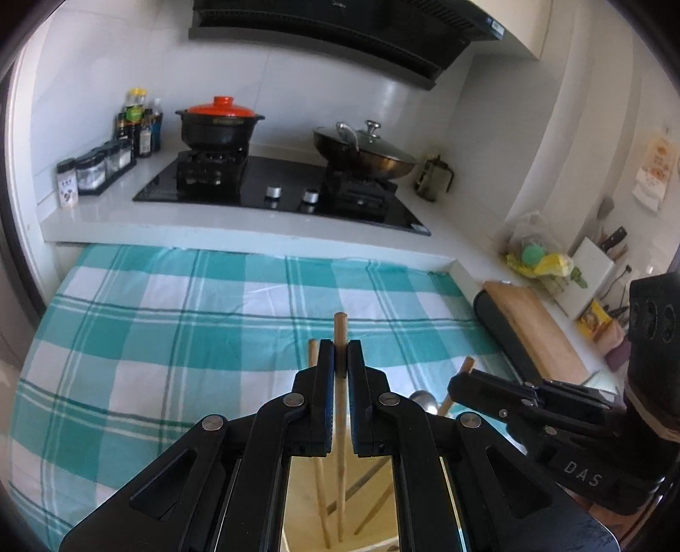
Query: How far back from the lens is point (213,252)? Roughly is fine.
Result: 46 cm.
Query: Is point (483,281) nearer the camera than the yellow holder at (298,501), or is it the reverse?
Result: The yellow holder at (298,501).
Query: Between point (213,305) and point (245,141), which is nearer the lens?
Result: Point (213,305).
